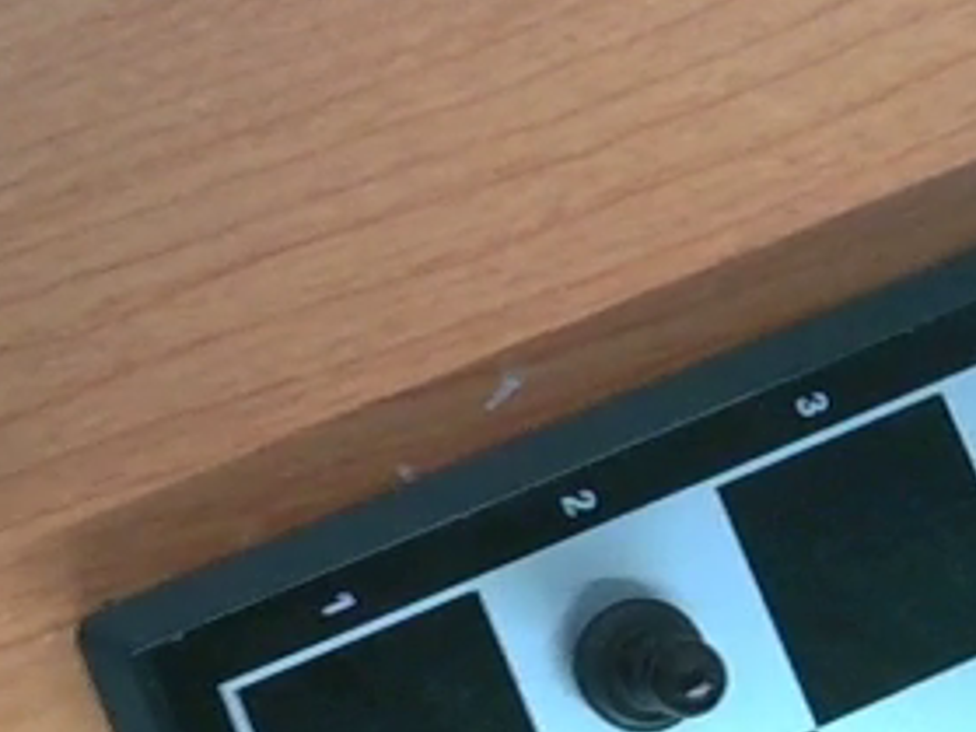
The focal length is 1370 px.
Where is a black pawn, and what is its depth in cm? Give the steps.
Location: (648, 674)
Edge pixels: (616, 606), (674, 722)
Size in pixels = √((674 - 616)² + (722 - 606)²) = 130 px
Real size ≈ 1.5 cm
Depth = focal length × real size / size in pixels = 1370 × 1.5 / 130 = 15.8 cm
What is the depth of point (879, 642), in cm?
16.6
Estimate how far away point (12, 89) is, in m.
0.18
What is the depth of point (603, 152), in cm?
18.5
